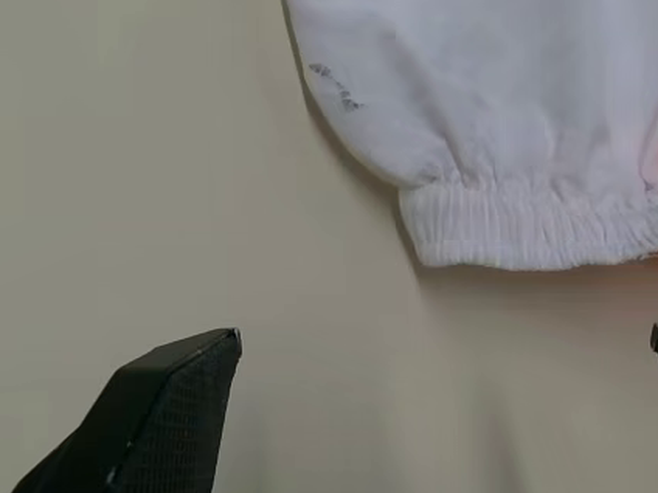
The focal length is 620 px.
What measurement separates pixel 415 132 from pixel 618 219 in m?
0.062

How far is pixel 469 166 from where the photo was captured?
0.558ft

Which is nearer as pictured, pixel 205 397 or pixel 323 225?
pixel 205 397

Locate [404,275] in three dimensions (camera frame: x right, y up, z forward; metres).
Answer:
(0.022, -0.009, 0.180)

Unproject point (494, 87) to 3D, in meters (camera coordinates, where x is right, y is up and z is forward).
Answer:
(0.050, 0.048, 0.183)

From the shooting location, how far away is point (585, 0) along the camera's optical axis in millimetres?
188

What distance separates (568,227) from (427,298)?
4.5cm

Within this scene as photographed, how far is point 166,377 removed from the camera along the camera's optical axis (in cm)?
7.5

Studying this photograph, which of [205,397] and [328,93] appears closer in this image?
[205,397]

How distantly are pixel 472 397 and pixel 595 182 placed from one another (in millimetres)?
71

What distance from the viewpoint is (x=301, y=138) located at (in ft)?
0.624

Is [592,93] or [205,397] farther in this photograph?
[592,93]

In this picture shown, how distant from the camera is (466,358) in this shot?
0.174 m

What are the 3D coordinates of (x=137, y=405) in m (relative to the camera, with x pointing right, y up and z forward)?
(-0.021, -0.018, 0.070)

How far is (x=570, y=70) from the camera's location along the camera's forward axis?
18.2cm

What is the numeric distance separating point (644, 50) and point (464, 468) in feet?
0.458

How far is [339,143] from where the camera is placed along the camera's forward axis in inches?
7.54

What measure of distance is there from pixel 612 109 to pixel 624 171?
2.0cm

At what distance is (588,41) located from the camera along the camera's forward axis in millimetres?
184

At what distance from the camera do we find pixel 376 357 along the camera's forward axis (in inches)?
6.65
